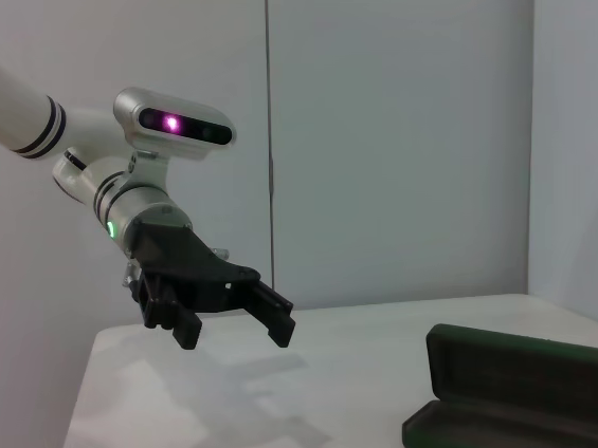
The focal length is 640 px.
**Question:** For this image, determine the depth of point (284, 199). Roughly is fine. Spell it out.
**Answer:** eight hundred seventy-six millimetres

**Question:** So how far away from us is point (383, 70) in this picture? Roughly is fine. Spell it out.
**Answer:** eight hundred seventy-three millimetres

**Question:** How far back from the lens is point (450, 278)? Roughly is fine. Spell it out.
**Answer:** nine hundred fifty-two millimetres

**Question:** point (438, 174) vs point (380, 428), which is further away
**Answer:** point (438, 174)

**Question:** Tell me which of point (522, 287) and point (330, 333) is more distant from the lens.
**Answer:** point (522, 287)

